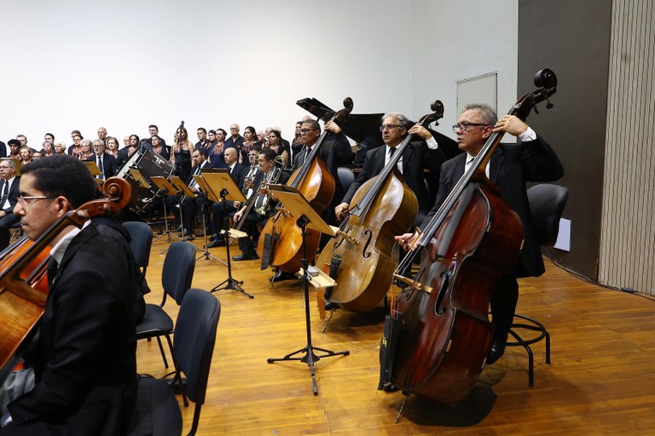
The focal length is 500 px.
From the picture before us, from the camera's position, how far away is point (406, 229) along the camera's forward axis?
3.35 meters

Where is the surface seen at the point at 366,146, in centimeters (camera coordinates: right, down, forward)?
(49, -91, 631)

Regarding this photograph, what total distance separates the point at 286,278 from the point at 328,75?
6.74 metres

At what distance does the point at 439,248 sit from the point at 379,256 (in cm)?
91

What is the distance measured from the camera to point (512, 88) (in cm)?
623

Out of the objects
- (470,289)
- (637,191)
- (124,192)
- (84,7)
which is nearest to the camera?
(124,192)

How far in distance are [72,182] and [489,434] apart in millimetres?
2027

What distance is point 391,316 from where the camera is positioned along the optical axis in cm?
231

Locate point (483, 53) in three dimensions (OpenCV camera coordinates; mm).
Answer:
(2190, -2322, 6980)

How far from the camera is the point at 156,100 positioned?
10461 mm

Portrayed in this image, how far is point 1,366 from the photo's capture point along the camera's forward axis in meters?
1.47

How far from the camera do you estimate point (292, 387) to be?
2787 mm

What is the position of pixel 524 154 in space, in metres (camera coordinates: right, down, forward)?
(1.09, -0.35, 2.75)

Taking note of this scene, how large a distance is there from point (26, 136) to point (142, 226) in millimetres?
8614

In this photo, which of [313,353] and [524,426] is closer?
[524,426]

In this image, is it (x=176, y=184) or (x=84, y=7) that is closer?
(x=176, y=184)

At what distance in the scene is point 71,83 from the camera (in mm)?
10250

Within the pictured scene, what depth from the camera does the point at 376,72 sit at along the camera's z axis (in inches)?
419

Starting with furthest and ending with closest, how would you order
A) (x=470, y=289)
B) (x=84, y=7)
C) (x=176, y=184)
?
1. (x=84, y=7)
2. (x=176, y=184)
3. (x=470, y=289)

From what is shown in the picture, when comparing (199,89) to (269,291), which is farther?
(199,89)

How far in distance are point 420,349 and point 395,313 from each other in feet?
0.70

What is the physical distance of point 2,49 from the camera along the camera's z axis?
32.8 ft

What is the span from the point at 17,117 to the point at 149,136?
2635 millimetres
